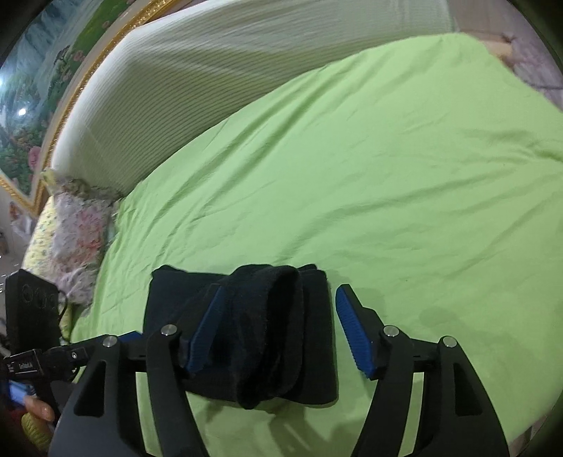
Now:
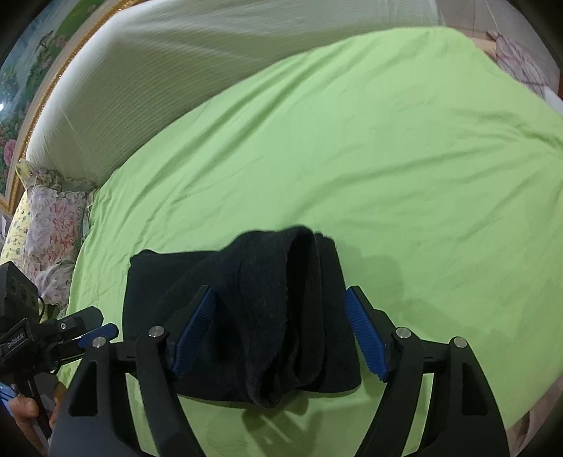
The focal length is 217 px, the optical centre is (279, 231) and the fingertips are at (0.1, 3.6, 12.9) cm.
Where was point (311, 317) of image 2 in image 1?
[295, 340]
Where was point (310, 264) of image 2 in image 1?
[296, 297]
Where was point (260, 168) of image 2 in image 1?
[271, 192]
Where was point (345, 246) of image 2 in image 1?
[337, 276]
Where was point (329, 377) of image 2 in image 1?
[307, 390]
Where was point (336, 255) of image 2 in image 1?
[327, 285]
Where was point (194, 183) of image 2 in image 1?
[212, 202]
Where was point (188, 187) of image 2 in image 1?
[207, 205]
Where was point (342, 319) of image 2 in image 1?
[325, 342]
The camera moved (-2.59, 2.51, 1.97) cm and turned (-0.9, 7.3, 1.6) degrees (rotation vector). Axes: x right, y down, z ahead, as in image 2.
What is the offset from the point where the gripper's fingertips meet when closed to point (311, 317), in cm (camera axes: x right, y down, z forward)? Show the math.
In image 1: (295, 340)
Lens distortion: small
With the camera's turn undone = (295, 340) rotated by (0.9, -7.3, -1.6) degrees = (270, 335)
Shift in x = 270 − 311 = -41 px
Pixels from centre = 270 − 279 = -9 px
Depth = (focal length × move right − pixels from centre × move ahead) ÷ shift = (217 × (-2.59) − (-9) × 1.97) ÷ (-41) = (-562.03 − (-17.73)) ÷ (-41) = -544.3 ÷ (-41) = 13.3 cm
Right of the camera ≈ 2.1 cm
Down from the camera ≈ 5.7 cm
From the fingertips = (right, down, depth) − fingertips = (2.1, 5.7, 13.3) − (0.1, 3.6, 12.9) = (2.0, 2.1, 0.4) cm
Between the fingers? no
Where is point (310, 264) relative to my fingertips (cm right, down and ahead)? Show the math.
In image 1: (296, 297)
Lens distortion: small
With the camera's turn undone = (296, 297) rotated by (0.9, -7.3, -1.6) degrees = (270, 293)
Shift in x = 270 − 310 = -40 px
Pixels from centre = 270 − 279 = -9 px
Depth = (focal length × move right − pixels from centre × move ahead) ÷ shift = (217 × (-2.59) − (-9) × 1.97) ÷ (-40) = (-562.03 − (-17.73)) ÷ (-40) = -544.3 ÷ (-40) = 13.6 cm
Right of the camera = (x − centre x) × depth ÷ focal length = (310 − 279) × 13.6 ÷ 217 = 1.9 cm
Down from the camera = (y − centre y) × depth ÷ focal length = (264 − 231) × 13.6 ÷ 217 = 2.1 cm
From the fingertips = (right, down, depth) − fingertips = (1.9, 2.1, 13.6) − (0.1, 3.6, 12.9) = (1.8, -1.5, 0.7) cm
Between the fingers? maybe
